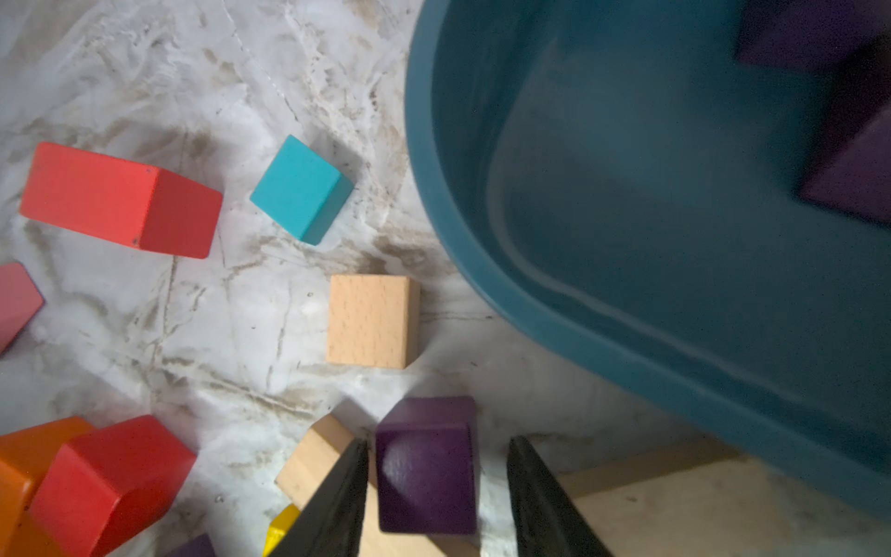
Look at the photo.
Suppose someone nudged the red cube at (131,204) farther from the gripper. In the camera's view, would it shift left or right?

left

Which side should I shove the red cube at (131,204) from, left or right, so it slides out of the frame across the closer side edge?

right

